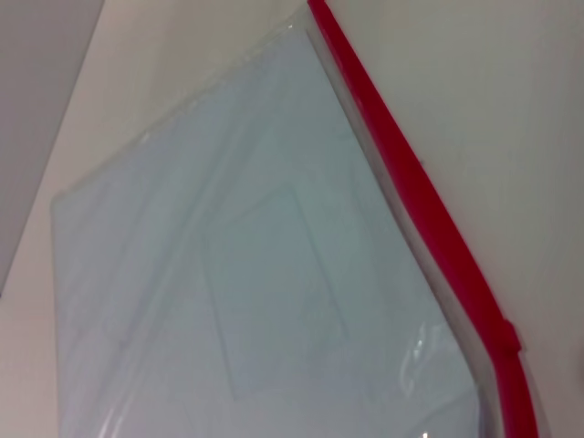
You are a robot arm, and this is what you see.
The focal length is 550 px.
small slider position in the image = <505, 340>
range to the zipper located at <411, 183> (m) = 0.247
